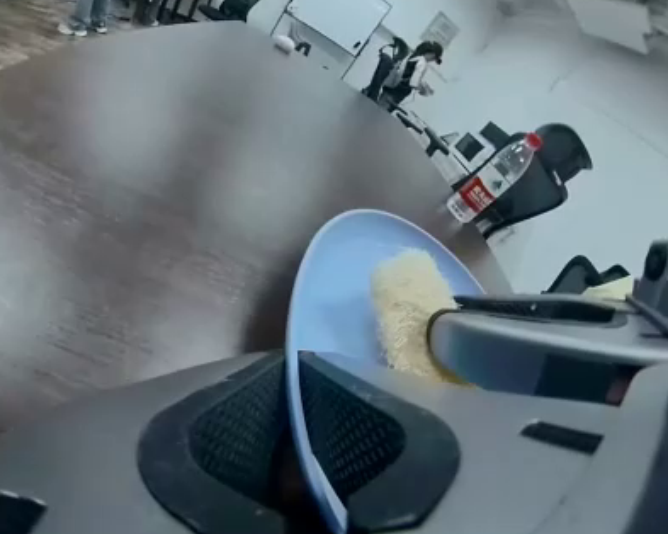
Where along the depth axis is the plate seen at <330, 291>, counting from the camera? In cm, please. 15.4
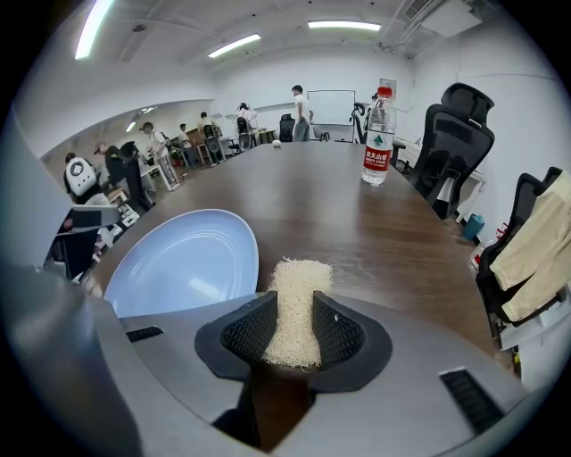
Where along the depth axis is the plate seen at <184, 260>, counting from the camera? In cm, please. 16.5
